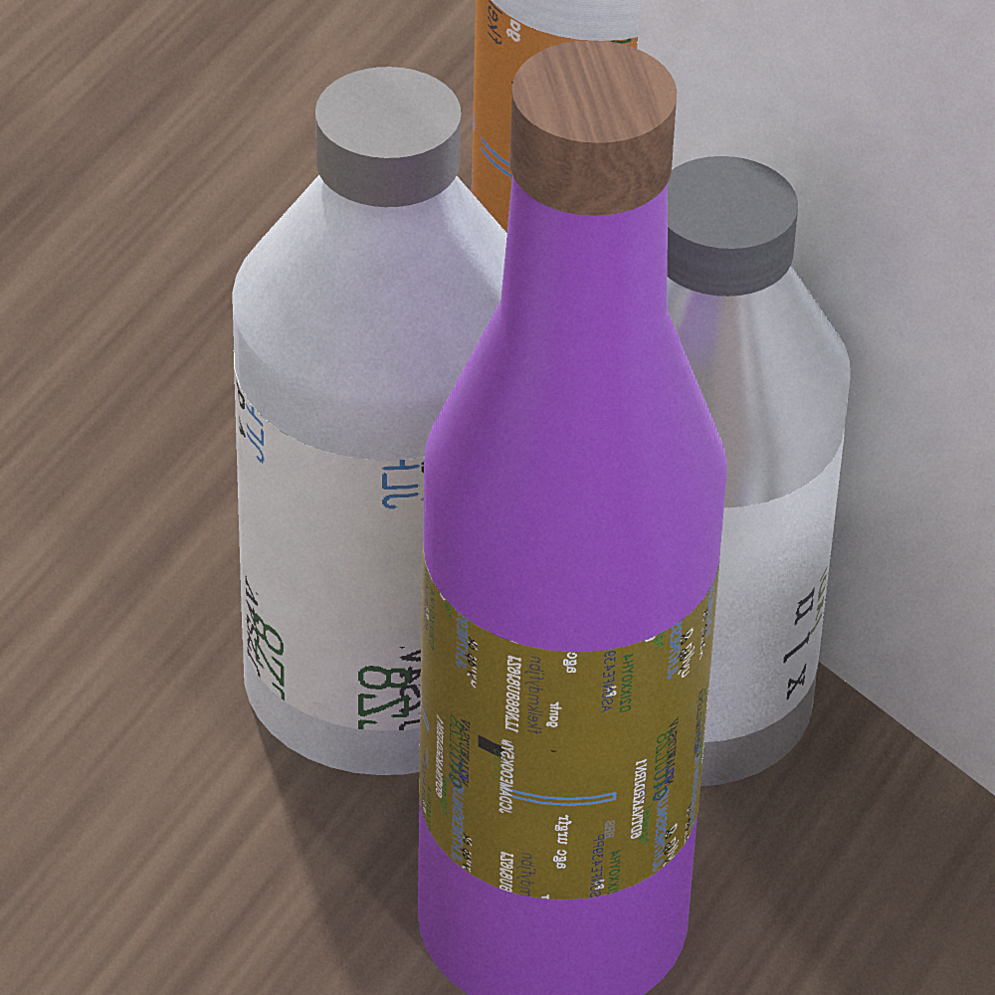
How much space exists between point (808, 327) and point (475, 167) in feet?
0.582

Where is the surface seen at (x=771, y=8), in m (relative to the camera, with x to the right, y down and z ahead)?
(0.058, -0.103, 0.844)

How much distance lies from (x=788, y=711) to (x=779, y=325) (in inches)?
4.37

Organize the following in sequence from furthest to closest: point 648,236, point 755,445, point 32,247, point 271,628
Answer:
1. point 32,247
2. point 271,628
3. point 755,445
4. point 648,236

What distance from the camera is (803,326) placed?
33.41 inches

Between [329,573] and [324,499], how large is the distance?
0.072 ft

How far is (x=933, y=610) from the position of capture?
90.2 cm

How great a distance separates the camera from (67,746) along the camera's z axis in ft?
3.024

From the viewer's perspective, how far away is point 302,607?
34.91 inches

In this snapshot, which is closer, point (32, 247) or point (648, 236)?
point (648, 236)

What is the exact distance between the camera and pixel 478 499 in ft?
2.540

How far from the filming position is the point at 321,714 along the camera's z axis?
90.8cm

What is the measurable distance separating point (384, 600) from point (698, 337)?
0.095 meters

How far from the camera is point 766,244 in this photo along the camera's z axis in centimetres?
82.6

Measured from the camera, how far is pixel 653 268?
29.40 inches

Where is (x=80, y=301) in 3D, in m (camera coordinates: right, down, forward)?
(-0.107, -0.050, 1.033)

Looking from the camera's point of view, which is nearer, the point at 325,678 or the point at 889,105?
the point at 889,105
